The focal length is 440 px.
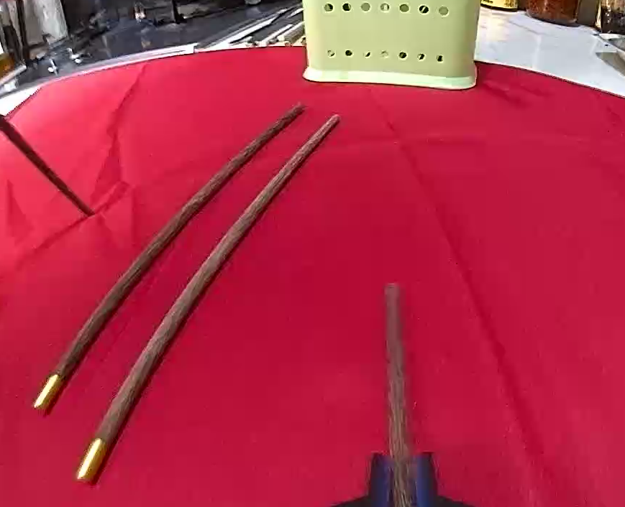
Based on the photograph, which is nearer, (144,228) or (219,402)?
(219,402)

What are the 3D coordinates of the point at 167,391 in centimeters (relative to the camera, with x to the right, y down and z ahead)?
(-5.5, 4.8, 15.3)

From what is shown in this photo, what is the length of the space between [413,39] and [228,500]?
0.326m

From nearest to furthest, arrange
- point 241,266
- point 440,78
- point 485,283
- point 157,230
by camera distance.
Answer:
point 485,283 → point 241,266 → point 157,230 → point 440,78

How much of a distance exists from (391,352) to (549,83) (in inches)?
12.83

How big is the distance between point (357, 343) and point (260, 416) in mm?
44

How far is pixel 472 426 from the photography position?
126mm

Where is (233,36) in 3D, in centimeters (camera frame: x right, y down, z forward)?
(-11.8, -29.9, 54.7)

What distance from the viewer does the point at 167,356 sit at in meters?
0.165

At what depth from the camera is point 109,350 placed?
17.2 centimetres

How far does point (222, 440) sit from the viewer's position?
136mm

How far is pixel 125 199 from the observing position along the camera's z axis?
0.847ft

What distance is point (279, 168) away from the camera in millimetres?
253

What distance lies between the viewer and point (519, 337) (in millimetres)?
149

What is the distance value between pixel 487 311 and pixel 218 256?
0.384 ft

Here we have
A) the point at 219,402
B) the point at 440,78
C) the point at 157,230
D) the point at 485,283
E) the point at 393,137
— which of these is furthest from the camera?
the point at 440,78

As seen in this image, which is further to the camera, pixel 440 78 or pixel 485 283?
pixel 440 78

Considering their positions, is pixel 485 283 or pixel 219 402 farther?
pixel 485 283

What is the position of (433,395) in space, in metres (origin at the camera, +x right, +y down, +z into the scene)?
(0.040, 0.047, 0.137)

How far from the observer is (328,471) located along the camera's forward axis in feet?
0.403

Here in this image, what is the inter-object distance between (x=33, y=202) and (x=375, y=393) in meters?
0.296

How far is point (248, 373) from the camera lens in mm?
154

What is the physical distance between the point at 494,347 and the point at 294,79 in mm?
301
